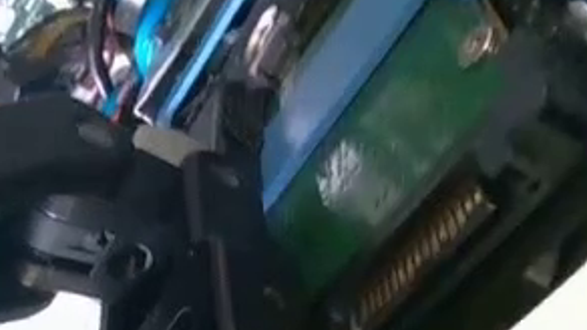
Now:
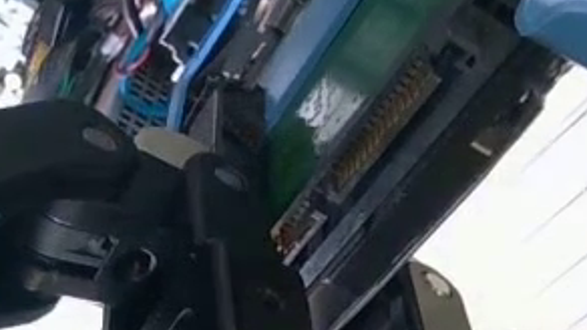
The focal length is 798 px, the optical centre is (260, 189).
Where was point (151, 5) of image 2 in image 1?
[123, 59]
